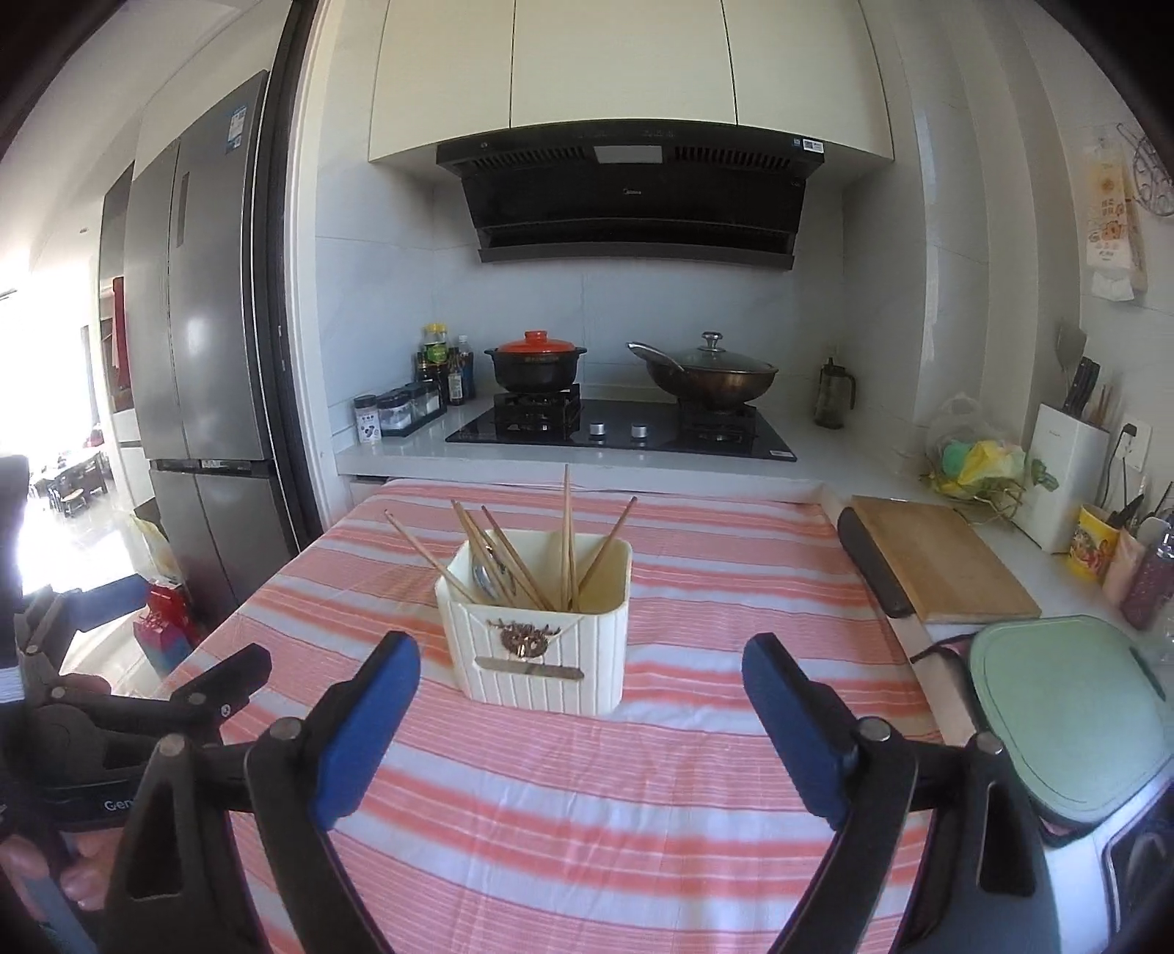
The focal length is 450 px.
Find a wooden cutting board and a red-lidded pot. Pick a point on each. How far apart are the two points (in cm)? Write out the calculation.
Wooden cutting board: pixel (952, 577), depth ≈ 41.9 cm
Red-lidded pot: pixel (532, 365), depth ≈ 100.9 cm
Offset in the image plane ≈ 71.3 cm
Depth offset = 100.9 − 41.9 = 59.0 cm
Straight-line distance = √(offset in the image plane² + depth offset²) = √(71.3² + 59.0²) = 92.5 cm
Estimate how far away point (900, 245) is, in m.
0.68
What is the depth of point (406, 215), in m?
1.02
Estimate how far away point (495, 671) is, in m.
0.38
